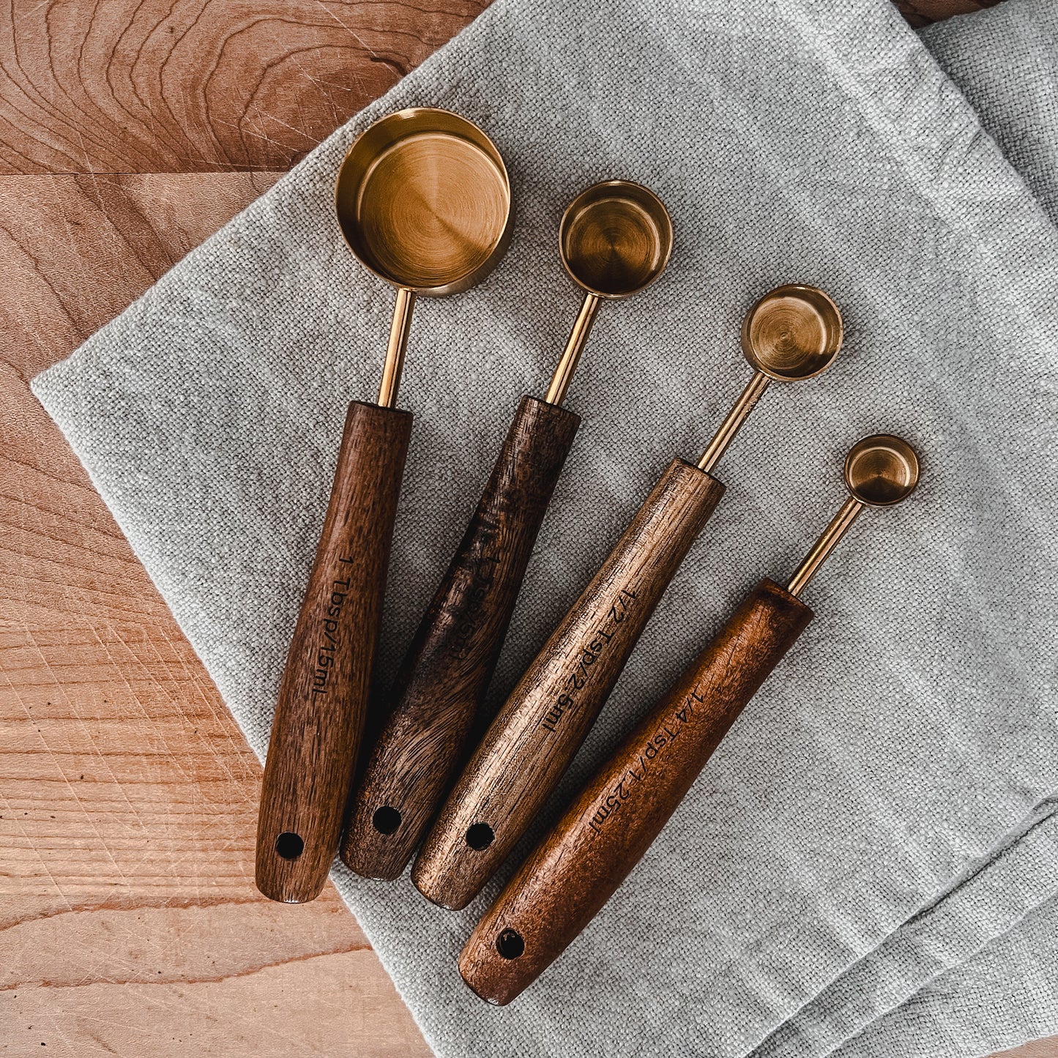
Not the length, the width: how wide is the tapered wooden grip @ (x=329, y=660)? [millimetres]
17 mm

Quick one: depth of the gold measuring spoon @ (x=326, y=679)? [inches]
10.9 in

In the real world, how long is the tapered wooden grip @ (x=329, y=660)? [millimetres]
107 mm

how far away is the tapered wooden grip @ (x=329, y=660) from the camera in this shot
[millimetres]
277 mm

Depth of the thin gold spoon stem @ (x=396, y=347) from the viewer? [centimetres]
28.2 cm

